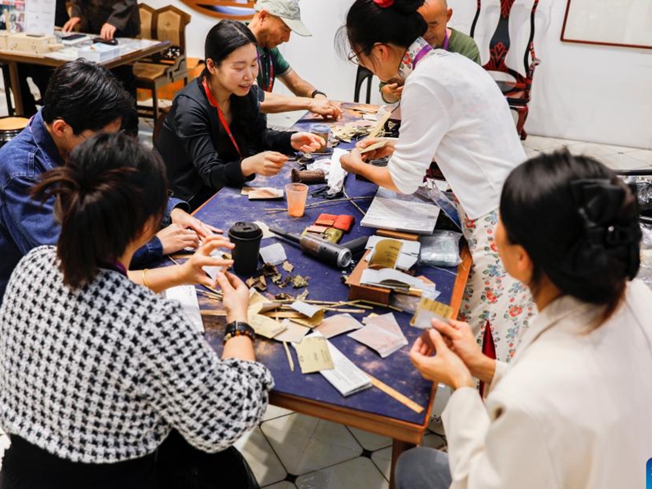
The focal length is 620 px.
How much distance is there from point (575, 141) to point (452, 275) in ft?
15.8

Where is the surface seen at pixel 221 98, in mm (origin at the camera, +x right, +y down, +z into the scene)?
(-470, -655, 2761)

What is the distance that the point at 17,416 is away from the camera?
1356 mm

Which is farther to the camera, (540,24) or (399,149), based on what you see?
(540,24)

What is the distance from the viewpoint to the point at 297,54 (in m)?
6.65

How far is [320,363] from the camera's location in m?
1.57

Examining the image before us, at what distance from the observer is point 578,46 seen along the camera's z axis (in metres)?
5.81

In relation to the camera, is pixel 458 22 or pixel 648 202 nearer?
pixel 648 202

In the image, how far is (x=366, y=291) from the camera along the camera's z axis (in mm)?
1822

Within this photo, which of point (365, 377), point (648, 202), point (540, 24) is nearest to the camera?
point (365, 377)

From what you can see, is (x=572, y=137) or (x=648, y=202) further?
(x=572, y=137)

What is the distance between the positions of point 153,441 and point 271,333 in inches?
16.8

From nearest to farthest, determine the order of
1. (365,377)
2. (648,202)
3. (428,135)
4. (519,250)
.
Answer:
(519,250) < (365,377) < (428,135) < (648,202)

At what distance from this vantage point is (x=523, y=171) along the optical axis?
3.98 feet

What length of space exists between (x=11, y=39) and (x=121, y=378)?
4.33m

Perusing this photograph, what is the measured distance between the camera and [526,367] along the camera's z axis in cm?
116

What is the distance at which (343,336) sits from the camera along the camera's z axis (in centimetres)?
170

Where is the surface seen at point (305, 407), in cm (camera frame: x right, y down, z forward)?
(-5, 39, 150)

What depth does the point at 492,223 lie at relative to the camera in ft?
7.01

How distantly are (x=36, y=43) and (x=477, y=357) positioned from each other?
171 inches

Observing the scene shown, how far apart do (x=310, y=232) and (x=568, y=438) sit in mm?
1264

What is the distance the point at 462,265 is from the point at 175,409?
3.88 feet

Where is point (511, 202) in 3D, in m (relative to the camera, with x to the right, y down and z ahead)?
(0.35, -0.08, 1.20)
